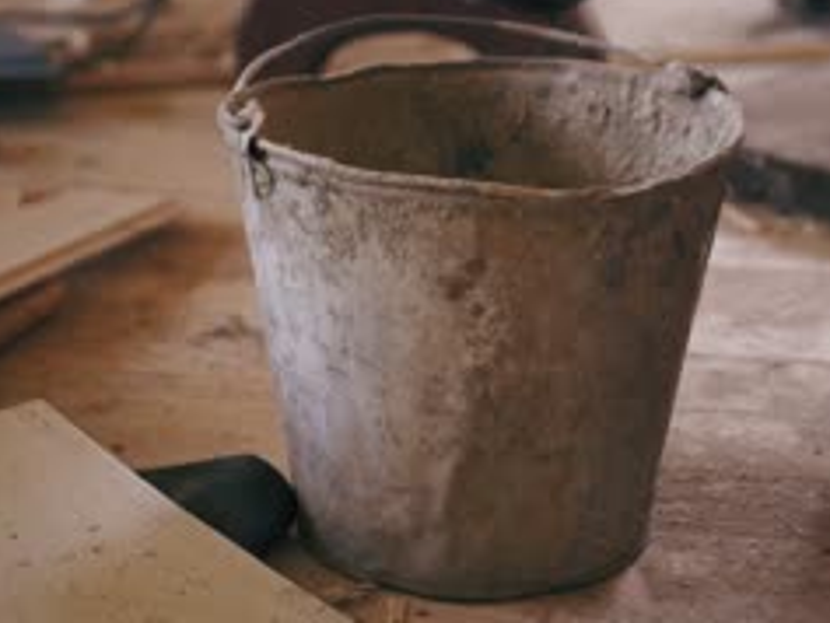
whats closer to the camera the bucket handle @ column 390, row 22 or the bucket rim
Should be the bucket rim.
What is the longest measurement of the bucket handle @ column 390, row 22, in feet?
close to 1.0 ft
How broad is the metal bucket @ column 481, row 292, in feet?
1.0 ft, roughly.
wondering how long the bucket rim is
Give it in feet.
Estimated 0.9 ft.
